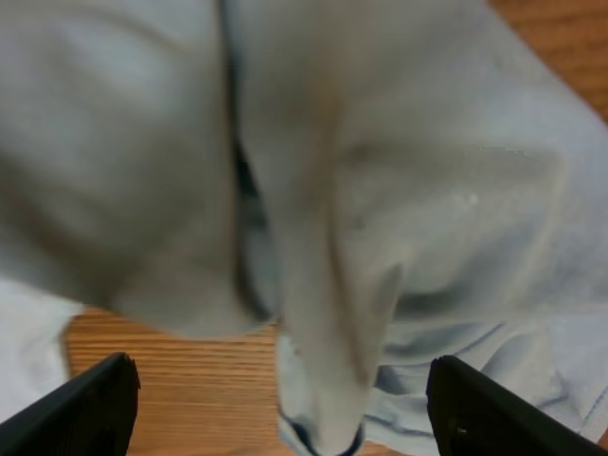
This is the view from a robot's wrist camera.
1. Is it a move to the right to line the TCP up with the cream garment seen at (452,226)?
yep
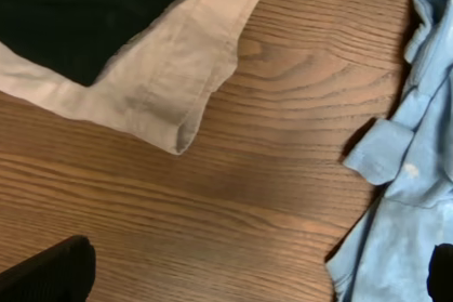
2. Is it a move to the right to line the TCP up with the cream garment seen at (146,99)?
nope
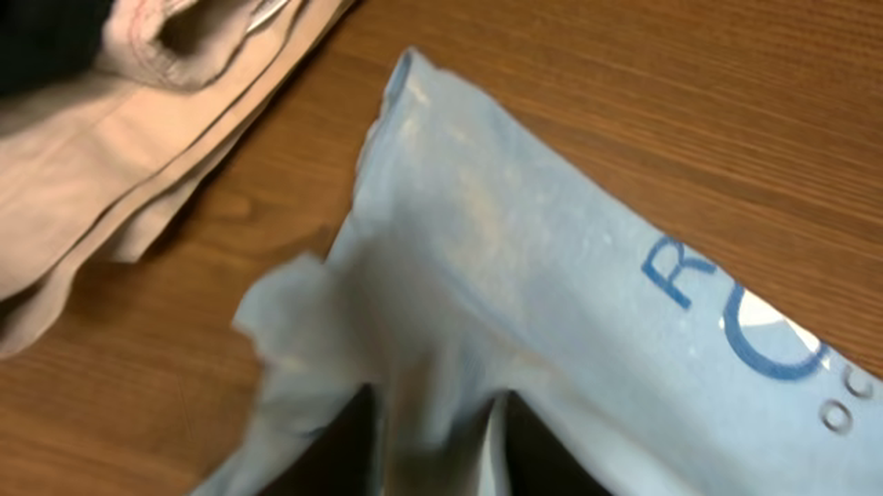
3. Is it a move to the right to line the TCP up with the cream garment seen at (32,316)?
nope
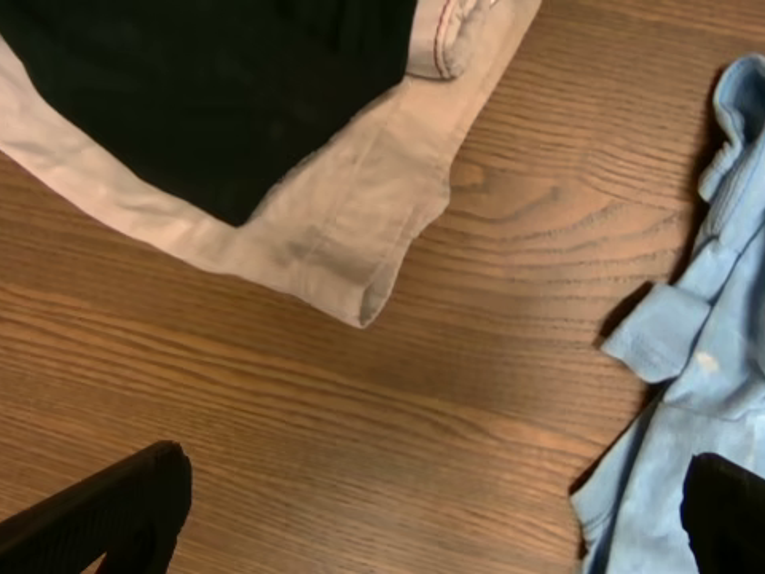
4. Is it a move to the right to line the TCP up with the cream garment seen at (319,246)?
nope
